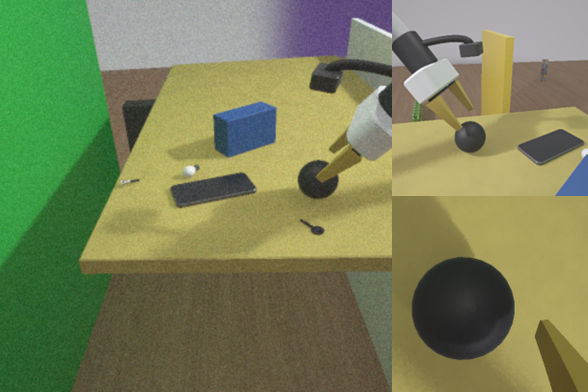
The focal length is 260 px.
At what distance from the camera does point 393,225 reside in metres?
0.188

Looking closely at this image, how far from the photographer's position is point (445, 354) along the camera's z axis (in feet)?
0.487

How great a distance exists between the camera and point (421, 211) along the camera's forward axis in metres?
0.195

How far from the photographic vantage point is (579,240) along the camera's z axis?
9.15 inches

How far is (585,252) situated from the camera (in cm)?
23.3

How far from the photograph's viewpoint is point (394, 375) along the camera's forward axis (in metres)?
0.183

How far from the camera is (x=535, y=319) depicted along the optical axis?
0.215 metres
